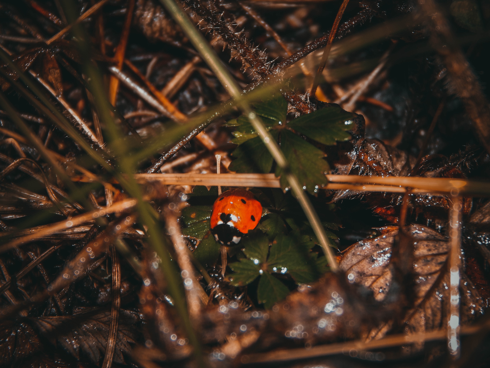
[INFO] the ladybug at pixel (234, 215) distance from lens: 41 mm
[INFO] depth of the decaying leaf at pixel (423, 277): 38 mm
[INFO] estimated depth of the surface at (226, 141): 59 mm
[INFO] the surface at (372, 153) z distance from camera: 49 mm
